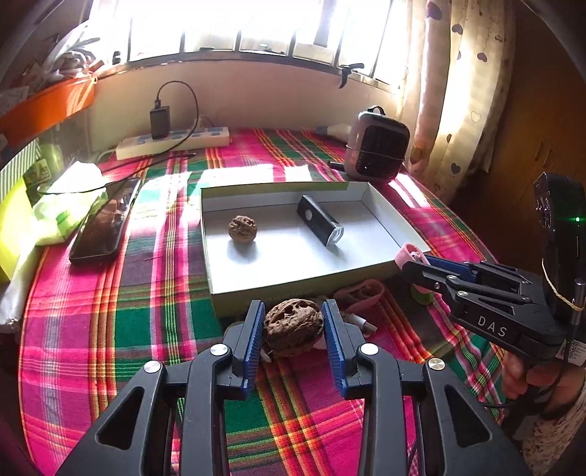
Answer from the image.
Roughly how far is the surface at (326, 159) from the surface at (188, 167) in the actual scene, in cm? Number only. 28.4
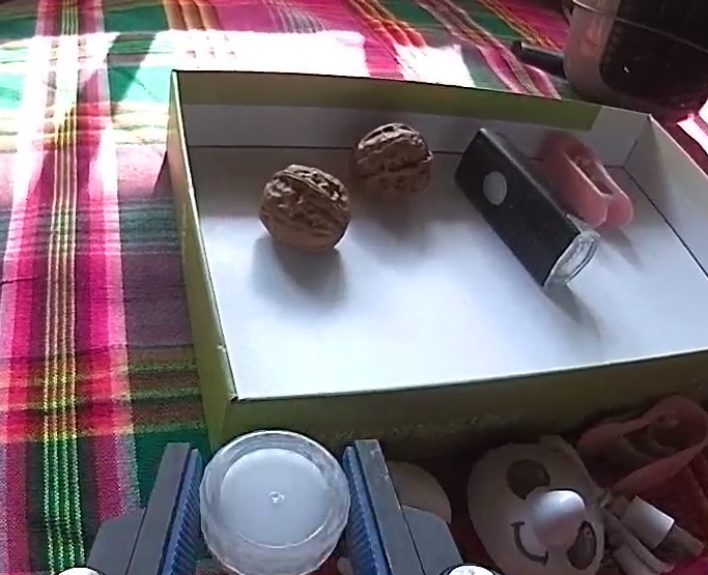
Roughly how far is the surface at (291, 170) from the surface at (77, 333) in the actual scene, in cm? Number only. 8.7
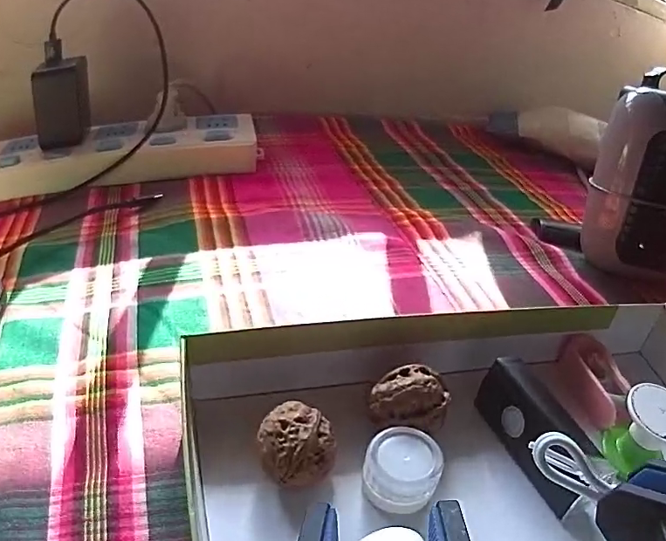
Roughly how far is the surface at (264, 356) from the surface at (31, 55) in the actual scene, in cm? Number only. 40.7
